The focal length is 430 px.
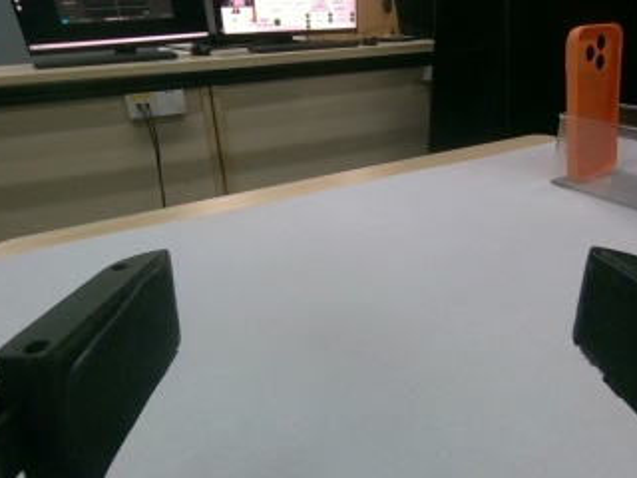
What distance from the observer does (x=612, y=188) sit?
1.315 ft

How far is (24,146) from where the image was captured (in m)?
1.219

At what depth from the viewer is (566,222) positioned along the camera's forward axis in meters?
0.370

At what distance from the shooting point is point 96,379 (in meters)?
0.066

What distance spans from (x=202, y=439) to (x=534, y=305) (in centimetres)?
20.8

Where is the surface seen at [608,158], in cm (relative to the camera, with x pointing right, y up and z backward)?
(27.4, 7.6, -39.7)

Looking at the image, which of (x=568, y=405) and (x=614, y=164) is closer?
(x=568, y=405)

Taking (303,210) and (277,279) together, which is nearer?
(277,279)

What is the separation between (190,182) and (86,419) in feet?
4.870

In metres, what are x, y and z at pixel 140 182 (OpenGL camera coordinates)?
(-0.569, 0.182, -1.394)

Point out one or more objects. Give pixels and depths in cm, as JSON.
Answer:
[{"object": "case", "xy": [594, 98], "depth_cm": 42.9}]

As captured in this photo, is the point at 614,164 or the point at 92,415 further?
the point at 614,164

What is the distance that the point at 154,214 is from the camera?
0.481 meters

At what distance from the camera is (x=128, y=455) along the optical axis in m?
0.188

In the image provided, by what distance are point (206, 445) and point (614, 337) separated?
0.556 feet

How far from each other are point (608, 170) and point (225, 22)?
1.582 m

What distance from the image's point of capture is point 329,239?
1.180ft

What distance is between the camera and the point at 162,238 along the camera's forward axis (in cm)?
37.8
